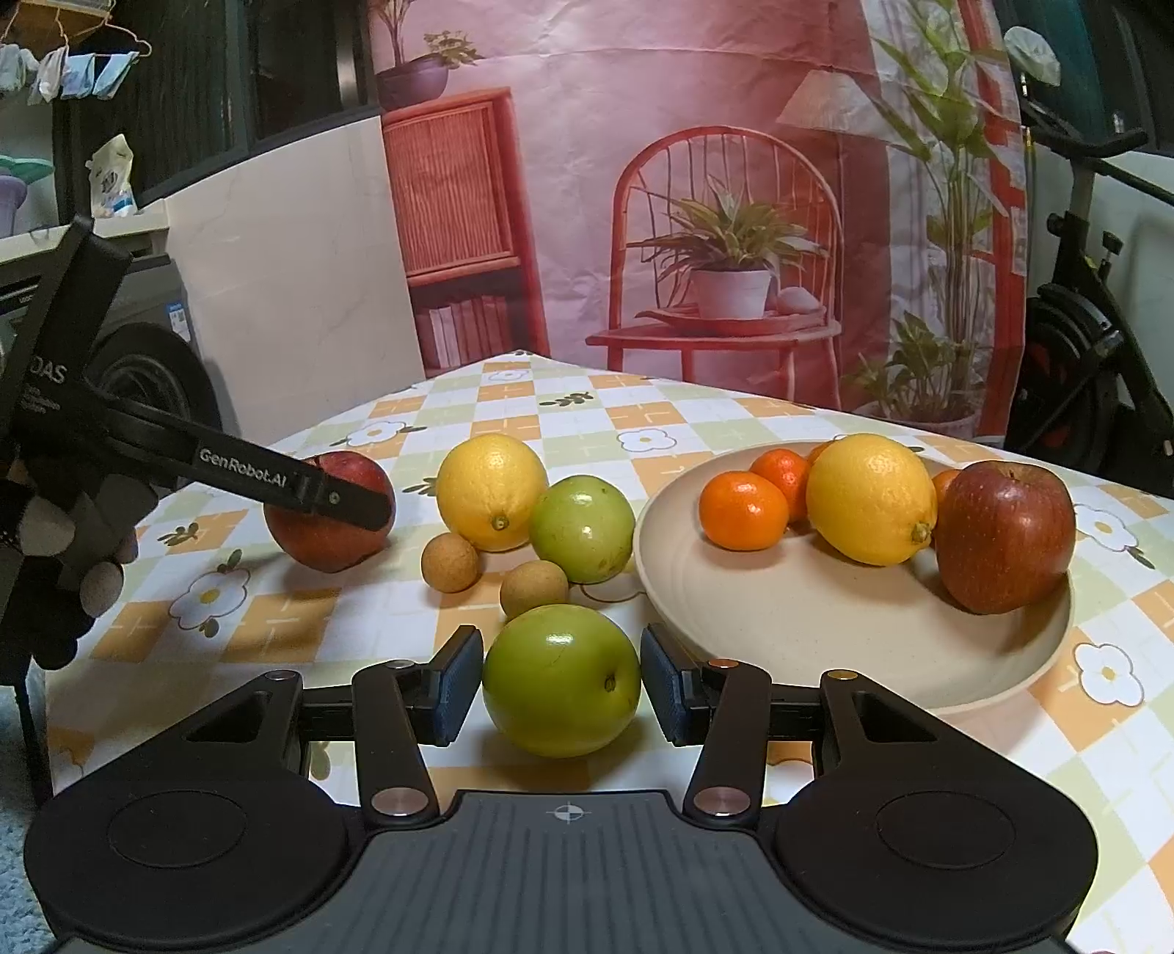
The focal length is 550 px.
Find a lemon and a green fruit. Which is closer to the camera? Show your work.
Lemon: pixel (870, 492), depth ≈ 19.2 cm
Green fruit: pixel (560, 677), depth ≈ 12.6 cm
Depths: 12.6 < 19.2
Closer: green fruit
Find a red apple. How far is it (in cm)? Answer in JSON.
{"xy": [1004, 534], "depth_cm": 15.1}
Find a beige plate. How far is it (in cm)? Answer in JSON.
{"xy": [797, 610], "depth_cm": 20.2}
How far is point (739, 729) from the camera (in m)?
0.073
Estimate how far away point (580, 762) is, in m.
0.159
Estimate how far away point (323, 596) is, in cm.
25.4
